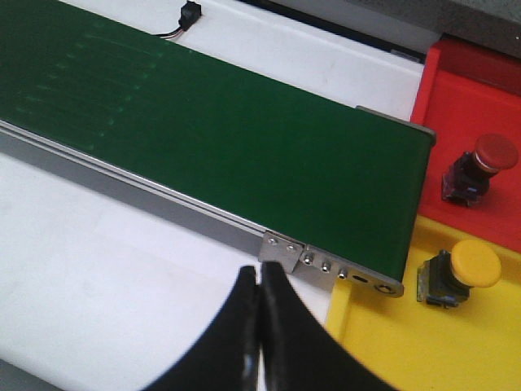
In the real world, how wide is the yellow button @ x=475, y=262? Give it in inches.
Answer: About 1.5in.
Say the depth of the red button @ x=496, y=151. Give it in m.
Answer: About 0.361m.
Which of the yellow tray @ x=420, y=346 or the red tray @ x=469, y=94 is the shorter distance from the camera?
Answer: The yellow tray.
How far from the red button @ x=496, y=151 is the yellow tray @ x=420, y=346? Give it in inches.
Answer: About 7.3in.
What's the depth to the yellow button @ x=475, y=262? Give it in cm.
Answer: About 31.0cm.
